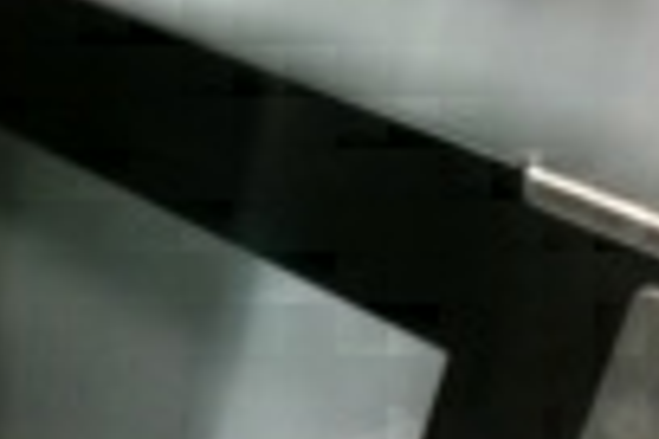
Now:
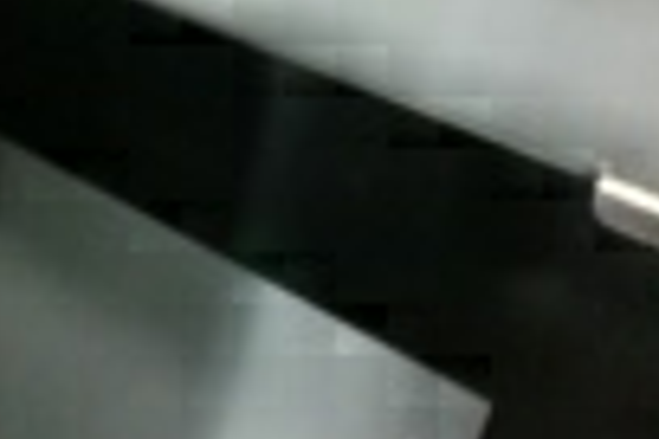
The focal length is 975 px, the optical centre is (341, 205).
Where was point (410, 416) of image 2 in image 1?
[395, 377]
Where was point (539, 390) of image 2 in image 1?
[486, 340]
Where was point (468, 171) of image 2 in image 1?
[425, 164]
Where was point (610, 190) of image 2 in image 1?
[537, 177]
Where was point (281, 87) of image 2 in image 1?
[271, 97]
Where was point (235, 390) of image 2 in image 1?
[241, 360]
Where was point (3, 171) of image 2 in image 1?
[28, 171]
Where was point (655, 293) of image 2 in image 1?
[574, 259]
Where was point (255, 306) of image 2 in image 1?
[256, 286]
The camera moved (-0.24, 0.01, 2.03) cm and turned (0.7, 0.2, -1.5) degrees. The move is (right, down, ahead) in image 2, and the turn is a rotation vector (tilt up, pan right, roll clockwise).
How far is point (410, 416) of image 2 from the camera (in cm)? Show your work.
Match in image 1: (395, 377)
Lens distortion: small
Without the rotation = (395, 377) rotated by (-0.7, -0.2, 1.5) degrees = (387, 391)
Disparity in y = 391 − 416 = -25 px
Pixels from centre = 391 − 205 = 186 px
Depth = (focal length × move down − pixels from centre × move ahead) ÷ disparity = (975 × 0.01 − 186 × 2.03) ÷ (-25) = (9.75 − 377.58) ÷ (-25) = -367.83 ÷ (-25) = 14.7 cm
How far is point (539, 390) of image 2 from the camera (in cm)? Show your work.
Match in image 1: (486, 340)
Lens distortion: small
Without the rotation = (486, 340) rotated by (-0.7, -0.2, 1.5) degrees = (479, 356)
Disparity in x = 479 − 539 = -60 px
Pixels from centre = 479 − 341 = 138 px
Depth = (focal length × move right − pixels from centre × move ahead) ÷ disparity = (975 × (-0.24) − 138 × 2.03) ÷ (-60) = (-234 − 280.14) ÷ (-60) = -514.14 ÷ (-60) = 8.6 cm
